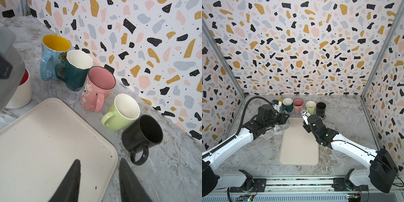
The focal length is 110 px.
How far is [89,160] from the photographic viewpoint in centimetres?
30.2

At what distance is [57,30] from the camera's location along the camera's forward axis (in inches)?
23.14

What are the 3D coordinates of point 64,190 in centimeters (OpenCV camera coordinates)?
(-2.0, 4.6, 6.3)

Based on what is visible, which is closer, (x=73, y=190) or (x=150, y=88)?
(x=73, y=190)

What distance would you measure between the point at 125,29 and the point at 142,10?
7.7cm

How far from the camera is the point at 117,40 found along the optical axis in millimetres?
477

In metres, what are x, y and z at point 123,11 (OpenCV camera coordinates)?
(0.082, -0.307, 0.412)

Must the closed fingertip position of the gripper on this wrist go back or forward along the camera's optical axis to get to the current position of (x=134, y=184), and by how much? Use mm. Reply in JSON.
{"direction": "back", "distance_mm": 28}

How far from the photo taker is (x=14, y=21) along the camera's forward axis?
1.655 feet

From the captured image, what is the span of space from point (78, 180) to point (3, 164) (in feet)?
0.81

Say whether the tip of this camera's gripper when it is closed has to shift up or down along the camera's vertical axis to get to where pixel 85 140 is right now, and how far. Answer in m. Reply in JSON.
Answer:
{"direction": "down", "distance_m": 0.057}

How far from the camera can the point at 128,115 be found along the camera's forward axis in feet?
1.15

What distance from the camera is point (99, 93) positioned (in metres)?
0.30

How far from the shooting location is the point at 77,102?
1.286 feet

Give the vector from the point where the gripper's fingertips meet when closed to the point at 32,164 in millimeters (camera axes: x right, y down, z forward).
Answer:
(-151, 83, 159)

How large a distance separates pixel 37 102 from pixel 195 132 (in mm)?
669

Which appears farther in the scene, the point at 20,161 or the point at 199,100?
the point at 199,100

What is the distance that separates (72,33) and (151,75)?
0.42 metres

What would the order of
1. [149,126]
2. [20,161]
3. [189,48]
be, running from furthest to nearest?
1. [189,48]
2. [149,126]
3. [20,161]

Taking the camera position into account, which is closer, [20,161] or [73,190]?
[73,190]

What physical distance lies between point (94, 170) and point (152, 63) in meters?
0.42

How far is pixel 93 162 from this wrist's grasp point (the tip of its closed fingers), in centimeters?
23.3

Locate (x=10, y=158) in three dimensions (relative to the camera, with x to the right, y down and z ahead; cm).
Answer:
(-19.7, 11.6, 24.5)

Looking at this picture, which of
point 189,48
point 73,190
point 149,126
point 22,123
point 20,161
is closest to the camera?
point 73,190

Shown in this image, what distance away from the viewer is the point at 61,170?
0.875 ft

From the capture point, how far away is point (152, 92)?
1.734ft
